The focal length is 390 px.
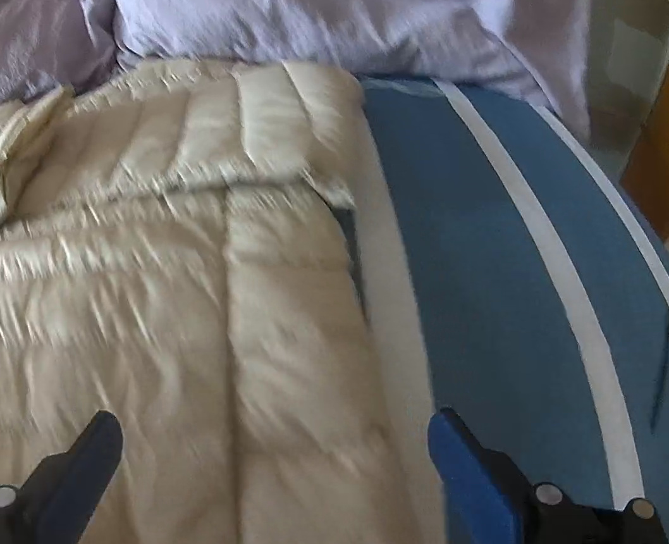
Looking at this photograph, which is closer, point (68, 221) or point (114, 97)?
point (68, 221)

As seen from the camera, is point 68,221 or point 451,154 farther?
point 451,154

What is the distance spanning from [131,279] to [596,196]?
0.396 meters

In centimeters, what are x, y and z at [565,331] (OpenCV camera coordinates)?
(14.6, 3.2, 21.0)

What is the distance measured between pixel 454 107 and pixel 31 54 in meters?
0.506

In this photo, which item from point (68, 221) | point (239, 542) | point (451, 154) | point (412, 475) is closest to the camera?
point (239, 542)

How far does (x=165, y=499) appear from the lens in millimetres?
118

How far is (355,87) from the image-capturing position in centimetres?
32.3

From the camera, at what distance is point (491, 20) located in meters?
0.364

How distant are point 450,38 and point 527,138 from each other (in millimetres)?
139

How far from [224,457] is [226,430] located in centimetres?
1.1

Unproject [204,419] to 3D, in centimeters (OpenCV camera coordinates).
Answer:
(-5.1, 5.8, 13.9)

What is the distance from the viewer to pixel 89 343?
151mm

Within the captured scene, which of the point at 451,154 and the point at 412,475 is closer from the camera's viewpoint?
the point at 412,475

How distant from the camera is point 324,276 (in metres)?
0.190

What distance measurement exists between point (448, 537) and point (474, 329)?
0.363 feet

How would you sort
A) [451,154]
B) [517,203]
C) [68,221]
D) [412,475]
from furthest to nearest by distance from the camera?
1. [451,154]
2. [517,203]
3. [68,221]
4. [412,475]

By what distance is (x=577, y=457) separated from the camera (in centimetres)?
16.0

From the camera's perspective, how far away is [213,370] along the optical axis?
15.2cm

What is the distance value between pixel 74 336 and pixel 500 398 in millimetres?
214

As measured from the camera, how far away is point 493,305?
21.8 centimetres

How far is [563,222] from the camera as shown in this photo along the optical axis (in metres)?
0.278

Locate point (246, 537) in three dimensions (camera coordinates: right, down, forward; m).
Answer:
(-0.029, 0.097, 0.114)
